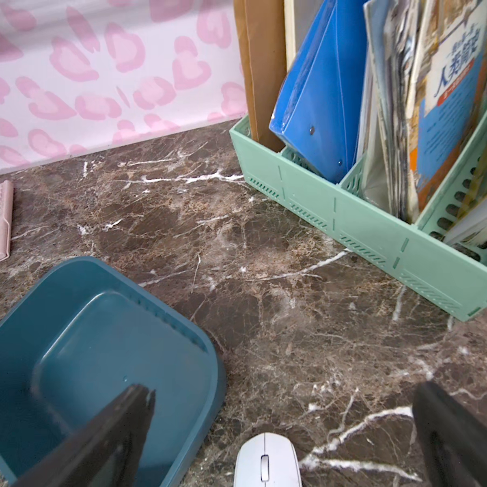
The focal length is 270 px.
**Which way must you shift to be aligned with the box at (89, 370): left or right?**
The answer is left.

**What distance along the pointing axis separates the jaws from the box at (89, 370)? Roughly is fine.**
Roughly 6 in.

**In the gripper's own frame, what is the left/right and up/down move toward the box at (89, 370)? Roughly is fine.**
Go 9 in left and 7 in down.

